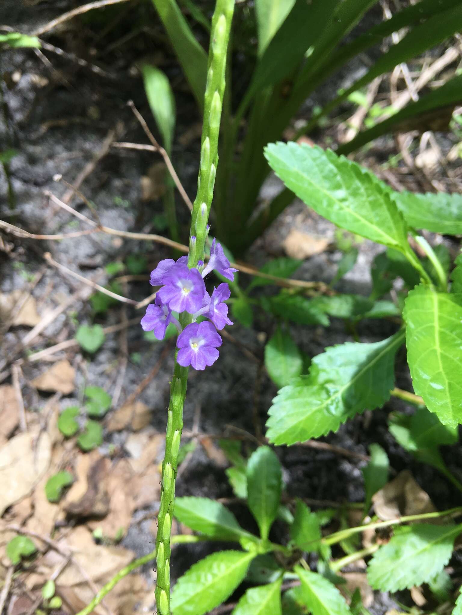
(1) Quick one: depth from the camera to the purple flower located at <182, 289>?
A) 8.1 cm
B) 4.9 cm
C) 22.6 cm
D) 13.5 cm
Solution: D) 13.5 cm
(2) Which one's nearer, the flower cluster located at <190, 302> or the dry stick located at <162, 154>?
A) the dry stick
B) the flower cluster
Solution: B) the flower cluster
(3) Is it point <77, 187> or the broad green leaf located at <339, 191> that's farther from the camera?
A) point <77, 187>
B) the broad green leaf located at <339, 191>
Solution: A) point <77, 187>
